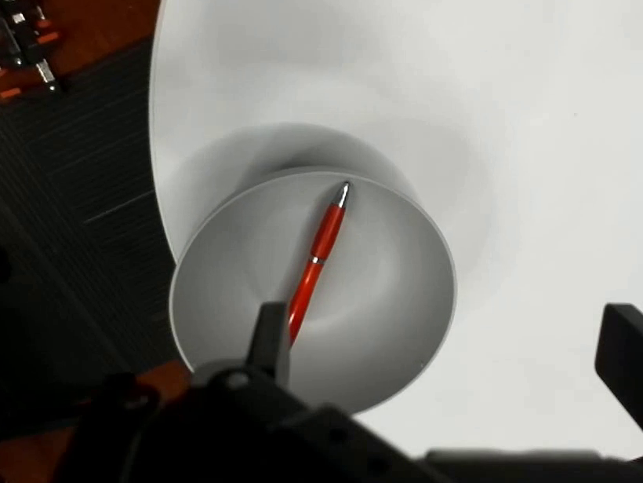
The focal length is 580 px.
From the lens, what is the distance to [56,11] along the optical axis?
993mm

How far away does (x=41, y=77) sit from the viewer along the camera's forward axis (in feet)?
3.35

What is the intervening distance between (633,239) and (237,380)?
404 mm

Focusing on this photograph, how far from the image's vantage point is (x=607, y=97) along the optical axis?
38.3 cm

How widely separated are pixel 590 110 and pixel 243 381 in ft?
1.16

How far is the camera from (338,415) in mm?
95

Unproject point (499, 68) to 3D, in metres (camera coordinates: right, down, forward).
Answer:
(0.114, -0.110, 0.370)

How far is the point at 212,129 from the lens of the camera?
1.171 feet

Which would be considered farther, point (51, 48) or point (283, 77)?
point (51, 48)

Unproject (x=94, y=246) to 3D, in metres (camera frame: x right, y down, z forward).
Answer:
(-0.459, 0.012, 1.174)

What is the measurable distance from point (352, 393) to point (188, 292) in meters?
0.13

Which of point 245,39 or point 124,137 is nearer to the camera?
point 245,39

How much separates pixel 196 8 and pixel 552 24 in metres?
0.22

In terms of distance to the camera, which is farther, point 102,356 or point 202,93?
point 102,356

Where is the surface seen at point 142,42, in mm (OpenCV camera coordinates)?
(-313, -347, 1026)

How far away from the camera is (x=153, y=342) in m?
1.28

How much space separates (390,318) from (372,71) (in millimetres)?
165

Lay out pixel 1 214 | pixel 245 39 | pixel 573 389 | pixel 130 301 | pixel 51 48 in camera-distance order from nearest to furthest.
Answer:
pixel 245 39 < pixel 573 389 < pixel 51 48 < pixel 1 214 < pixel 130 301

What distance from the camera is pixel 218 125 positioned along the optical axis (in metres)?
0.36

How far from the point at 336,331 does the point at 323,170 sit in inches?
5.38

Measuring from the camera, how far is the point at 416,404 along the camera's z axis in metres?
0.47

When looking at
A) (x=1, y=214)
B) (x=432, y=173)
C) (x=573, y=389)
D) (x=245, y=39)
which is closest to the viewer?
(x=245, y=39)

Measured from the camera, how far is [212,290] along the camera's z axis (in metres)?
0.36
